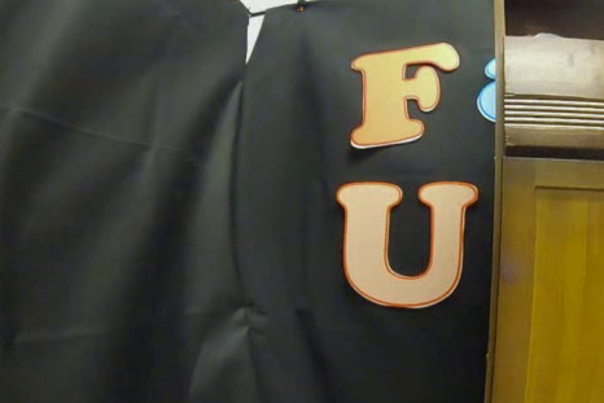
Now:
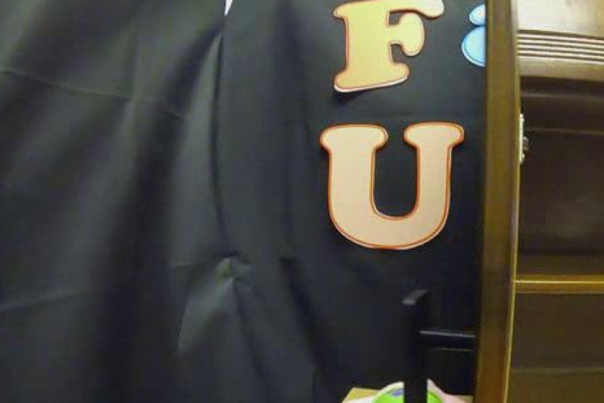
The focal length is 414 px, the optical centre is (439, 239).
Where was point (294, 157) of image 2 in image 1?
[311, 212]
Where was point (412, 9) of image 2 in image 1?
[428, 62]
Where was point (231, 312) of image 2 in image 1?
[245, 361]
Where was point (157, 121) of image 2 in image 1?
[175, 171]
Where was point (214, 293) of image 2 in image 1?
[228, 341]
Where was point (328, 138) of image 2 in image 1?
[344, 194]
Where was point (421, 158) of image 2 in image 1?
[435, 218]
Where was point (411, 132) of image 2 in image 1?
[426, 191]
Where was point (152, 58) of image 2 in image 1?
[170, 109]
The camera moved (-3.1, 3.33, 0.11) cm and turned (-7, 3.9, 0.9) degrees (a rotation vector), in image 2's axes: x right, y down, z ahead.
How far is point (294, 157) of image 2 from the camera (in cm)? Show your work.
Match in image 1: (311, 212)
Lens distortion: too large to triangulate
Depth ≈ 93.7 cm
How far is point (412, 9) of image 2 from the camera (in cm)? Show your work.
Match in image 1: (428, 62)
Lens distortion: too large to triangulate
Depth ≈ 89.3 cm
